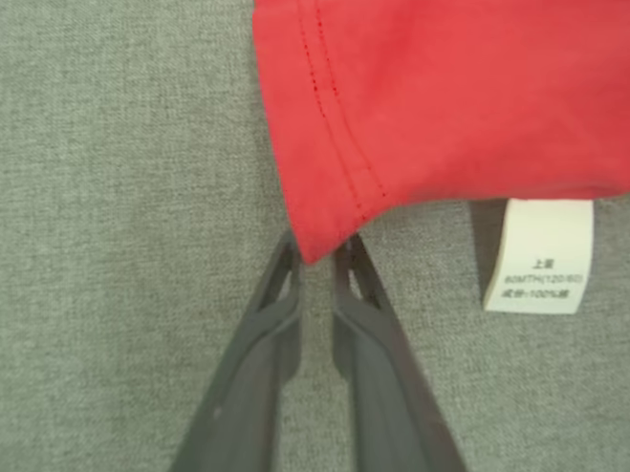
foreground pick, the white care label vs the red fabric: the white care label
